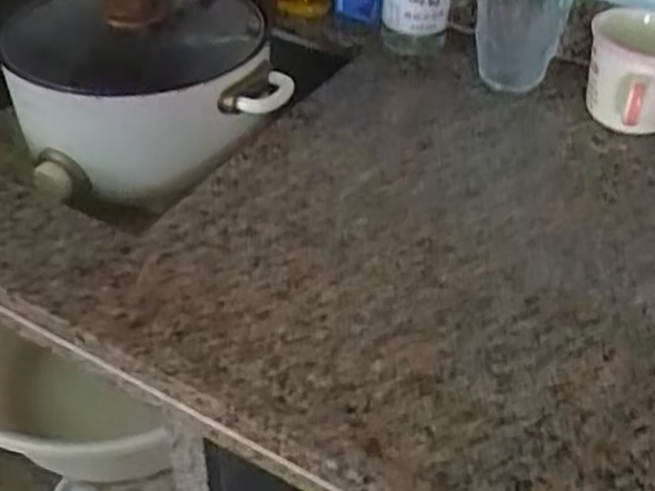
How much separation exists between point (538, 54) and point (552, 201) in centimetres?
14.9

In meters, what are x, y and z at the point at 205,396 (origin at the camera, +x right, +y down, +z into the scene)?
(-0.073, 0.089, 0.487)

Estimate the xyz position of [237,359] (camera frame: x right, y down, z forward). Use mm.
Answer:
(-57, 72, 515)

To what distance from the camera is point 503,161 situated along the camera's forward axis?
0.683m

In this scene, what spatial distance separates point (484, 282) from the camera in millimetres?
568

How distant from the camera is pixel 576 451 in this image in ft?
1.536

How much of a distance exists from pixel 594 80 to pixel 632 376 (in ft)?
0.941

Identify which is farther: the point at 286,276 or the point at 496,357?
the point at 286,276

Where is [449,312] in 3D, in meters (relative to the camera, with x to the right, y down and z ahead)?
(0.083, 0.045, 0.547)

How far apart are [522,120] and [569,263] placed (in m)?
0.185

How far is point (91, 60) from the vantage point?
0.822 m

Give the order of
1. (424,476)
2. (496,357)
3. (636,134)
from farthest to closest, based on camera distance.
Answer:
(636,134)
(496,357)
(424,476)

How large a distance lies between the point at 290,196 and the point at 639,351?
278 mm

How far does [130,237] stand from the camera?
0.608m

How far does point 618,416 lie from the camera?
1.597ft

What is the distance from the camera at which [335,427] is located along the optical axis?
1.568 ft

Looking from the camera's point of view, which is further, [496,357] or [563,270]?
[563,270]

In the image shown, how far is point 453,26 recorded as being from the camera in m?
0.805

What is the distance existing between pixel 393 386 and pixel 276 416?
74 mm

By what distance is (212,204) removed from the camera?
0.613m

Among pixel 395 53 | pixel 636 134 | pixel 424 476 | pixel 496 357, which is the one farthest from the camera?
pixel 395 53

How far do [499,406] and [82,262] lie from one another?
0.989ft

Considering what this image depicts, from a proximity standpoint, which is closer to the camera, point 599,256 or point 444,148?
point 599,256
